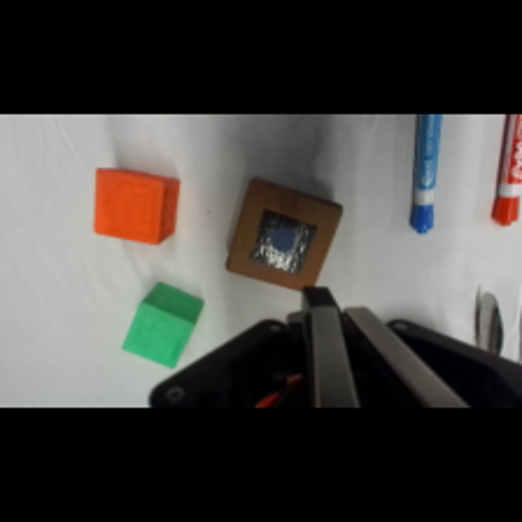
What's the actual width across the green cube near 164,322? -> ~0.051 m
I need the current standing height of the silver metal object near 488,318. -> ~0.016 m
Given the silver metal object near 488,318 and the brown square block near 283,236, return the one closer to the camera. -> The brown square block
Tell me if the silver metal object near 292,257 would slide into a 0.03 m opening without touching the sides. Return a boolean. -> False
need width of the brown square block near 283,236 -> ~0.088 m
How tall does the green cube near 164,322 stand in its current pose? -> ~0.053 m
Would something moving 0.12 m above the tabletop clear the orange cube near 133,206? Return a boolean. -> True
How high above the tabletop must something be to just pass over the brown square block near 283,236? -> ~0.038 m
